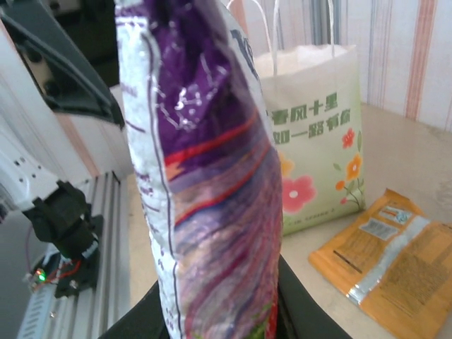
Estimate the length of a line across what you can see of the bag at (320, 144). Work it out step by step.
Physical size: about 28.1 cm
Opposite edges: (303, 45), (333, 217)
Apparent size = sqrt((333 - 303)^2 + (217 - 45)^2) = 175 px
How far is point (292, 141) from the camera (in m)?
0.349
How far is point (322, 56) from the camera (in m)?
0.421
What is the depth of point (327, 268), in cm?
38.3
